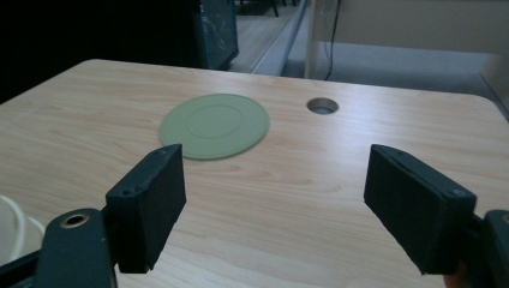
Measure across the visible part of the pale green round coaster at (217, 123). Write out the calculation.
True span ≈ 15.6 cm
Opposite edges: (161, 126), (268, 126)
Span in the image = 268 - 161 = 107 px
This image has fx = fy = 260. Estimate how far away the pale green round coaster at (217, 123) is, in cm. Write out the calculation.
Depth = focal length · true span / span in the image = 260 · 15.6 / 107 = 37.9 cm
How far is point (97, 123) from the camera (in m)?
0.405
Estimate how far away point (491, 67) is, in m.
1.766
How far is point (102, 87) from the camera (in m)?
0.499
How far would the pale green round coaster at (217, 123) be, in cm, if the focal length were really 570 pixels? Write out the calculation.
Depth = focal length · true span / span in the image = 570 · 15.6 / 107 = 83.1 cm
